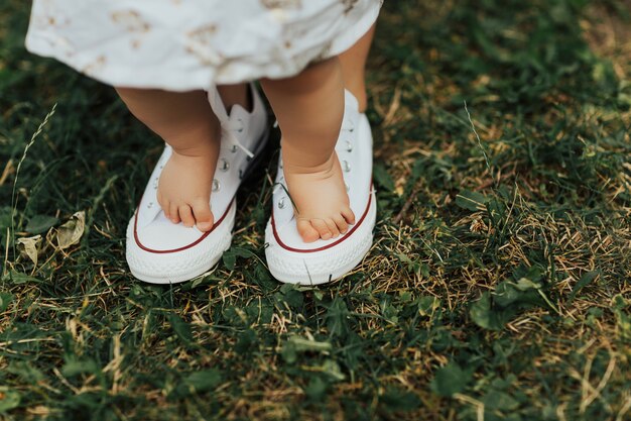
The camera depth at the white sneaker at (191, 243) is 94.6 cm.
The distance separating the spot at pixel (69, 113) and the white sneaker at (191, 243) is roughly 31.0 cm.
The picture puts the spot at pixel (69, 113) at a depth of 116.4 cm.
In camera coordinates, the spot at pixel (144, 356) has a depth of 88.5 cm.
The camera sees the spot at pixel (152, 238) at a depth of 94.8 cm.
